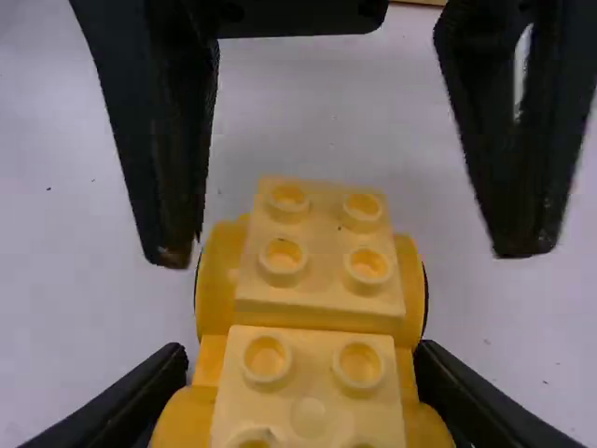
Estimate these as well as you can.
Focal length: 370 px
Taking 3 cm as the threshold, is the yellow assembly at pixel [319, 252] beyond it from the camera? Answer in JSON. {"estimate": true}
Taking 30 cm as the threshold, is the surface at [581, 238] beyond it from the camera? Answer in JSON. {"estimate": false}
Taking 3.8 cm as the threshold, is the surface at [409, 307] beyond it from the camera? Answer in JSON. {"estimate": true}
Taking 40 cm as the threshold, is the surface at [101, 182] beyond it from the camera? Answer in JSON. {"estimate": false}
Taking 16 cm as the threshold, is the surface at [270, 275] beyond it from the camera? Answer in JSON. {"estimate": false}
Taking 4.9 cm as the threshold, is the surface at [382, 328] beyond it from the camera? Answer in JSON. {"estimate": true}
